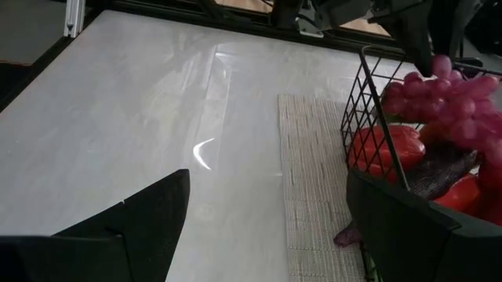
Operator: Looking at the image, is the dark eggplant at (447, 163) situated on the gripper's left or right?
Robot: right
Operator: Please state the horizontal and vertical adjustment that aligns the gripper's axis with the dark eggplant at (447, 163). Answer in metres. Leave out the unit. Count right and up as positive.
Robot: (0.180, -0.050)
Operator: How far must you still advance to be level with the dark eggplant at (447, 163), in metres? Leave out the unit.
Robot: 0.124
